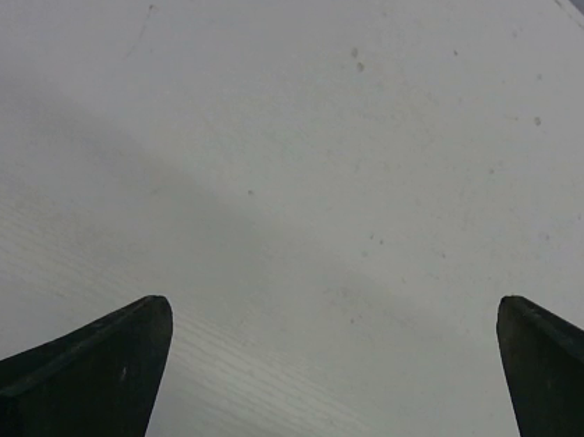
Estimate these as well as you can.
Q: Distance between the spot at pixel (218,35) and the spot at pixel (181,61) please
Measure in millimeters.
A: 32 mm
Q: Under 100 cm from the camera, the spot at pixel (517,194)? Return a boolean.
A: true
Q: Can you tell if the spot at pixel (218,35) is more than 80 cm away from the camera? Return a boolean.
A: false
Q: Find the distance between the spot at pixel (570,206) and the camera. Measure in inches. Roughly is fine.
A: 18 in
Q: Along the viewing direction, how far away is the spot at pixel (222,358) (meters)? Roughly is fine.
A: 0.30 m
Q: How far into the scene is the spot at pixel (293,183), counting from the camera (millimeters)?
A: 346 mm
